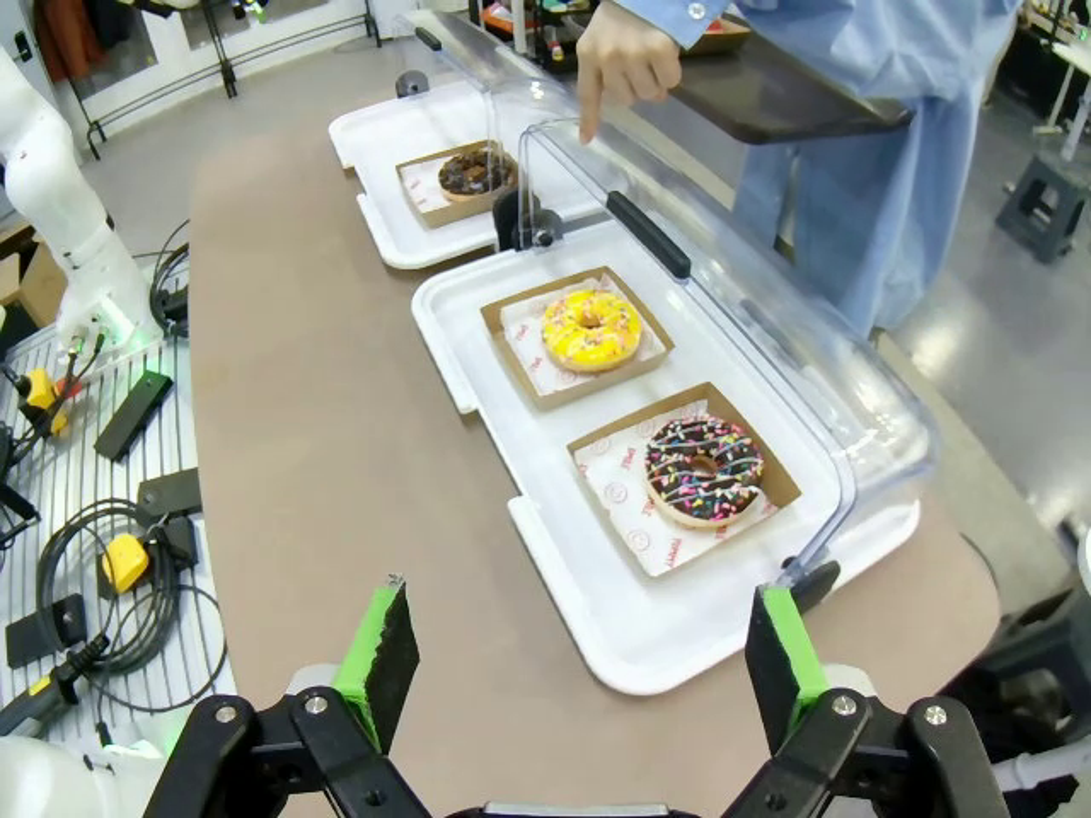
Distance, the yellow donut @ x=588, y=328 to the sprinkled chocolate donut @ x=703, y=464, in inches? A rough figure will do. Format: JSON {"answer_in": 7}
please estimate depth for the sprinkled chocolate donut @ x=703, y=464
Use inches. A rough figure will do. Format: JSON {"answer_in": 18}
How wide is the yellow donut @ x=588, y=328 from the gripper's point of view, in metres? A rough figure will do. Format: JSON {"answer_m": 0.09}
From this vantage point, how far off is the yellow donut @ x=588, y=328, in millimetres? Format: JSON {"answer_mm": 564}
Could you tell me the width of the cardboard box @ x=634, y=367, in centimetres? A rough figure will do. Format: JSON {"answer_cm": 14}
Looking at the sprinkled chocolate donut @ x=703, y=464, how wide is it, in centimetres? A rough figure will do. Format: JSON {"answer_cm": 9}
